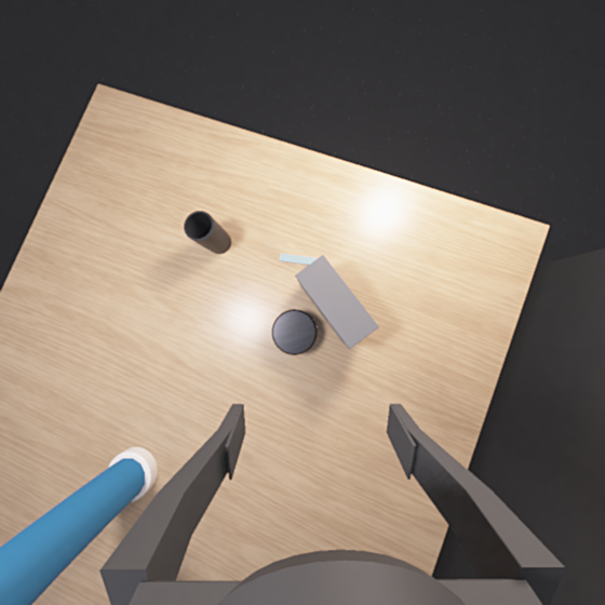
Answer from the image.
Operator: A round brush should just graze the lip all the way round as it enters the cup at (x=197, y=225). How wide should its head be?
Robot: 4.7 centimetres.
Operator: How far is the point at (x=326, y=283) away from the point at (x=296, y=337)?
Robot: 12.2 centimetres.
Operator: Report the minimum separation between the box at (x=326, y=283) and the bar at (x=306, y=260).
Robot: 1.0 centimetres.
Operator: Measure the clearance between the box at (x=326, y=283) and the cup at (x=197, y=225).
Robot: 16.6 centimetres.
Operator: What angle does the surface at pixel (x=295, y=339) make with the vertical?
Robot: 90 degrees.
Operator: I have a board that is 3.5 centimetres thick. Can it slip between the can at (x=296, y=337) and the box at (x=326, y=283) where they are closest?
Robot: No.
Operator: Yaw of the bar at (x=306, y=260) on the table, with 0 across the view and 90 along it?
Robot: 9 degrees.
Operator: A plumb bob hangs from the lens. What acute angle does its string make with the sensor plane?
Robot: 84 degrees.
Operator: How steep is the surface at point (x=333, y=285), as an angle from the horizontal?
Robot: 0 degrees.
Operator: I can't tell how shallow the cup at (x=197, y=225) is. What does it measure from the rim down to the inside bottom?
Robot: 7.5 centimetres.
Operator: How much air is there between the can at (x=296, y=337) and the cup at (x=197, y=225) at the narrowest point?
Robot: 17.6 centimetres.
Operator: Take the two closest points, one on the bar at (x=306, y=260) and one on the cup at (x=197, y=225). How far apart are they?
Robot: 10.7 centimetres.
